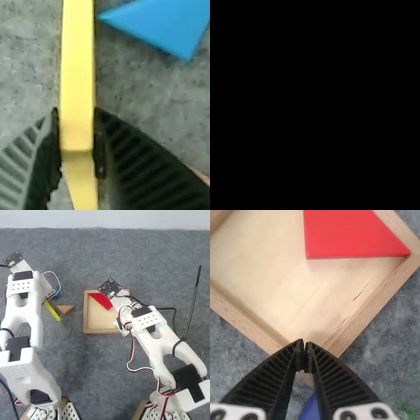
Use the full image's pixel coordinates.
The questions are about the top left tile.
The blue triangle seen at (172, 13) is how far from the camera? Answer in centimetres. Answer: around 13.0 centimetres
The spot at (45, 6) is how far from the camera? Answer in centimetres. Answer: around 13.3 centimetres
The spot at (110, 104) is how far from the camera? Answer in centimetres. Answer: around 14.3 centimetres
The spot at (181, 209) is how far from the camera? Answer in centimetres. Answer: around 9.2 centimetres
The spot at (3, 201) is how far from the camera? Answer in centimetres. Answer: around 9.4 centimetres
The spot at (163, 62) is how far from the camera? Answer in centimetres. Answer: around 14.0 centimetres
